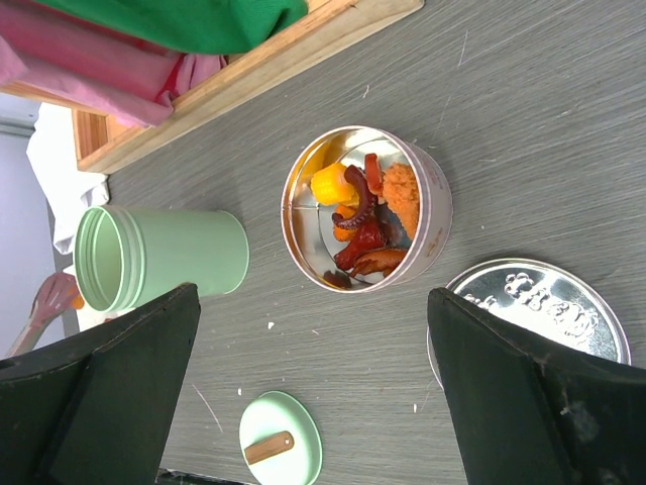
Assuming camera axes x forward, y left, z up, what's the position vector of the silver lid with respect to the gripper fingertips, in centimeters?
(14.7, -16.6, -1.9)
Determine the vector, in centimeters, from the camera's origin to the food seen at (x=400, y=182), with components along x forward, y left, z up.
(31.4, -6.5, 5.1)
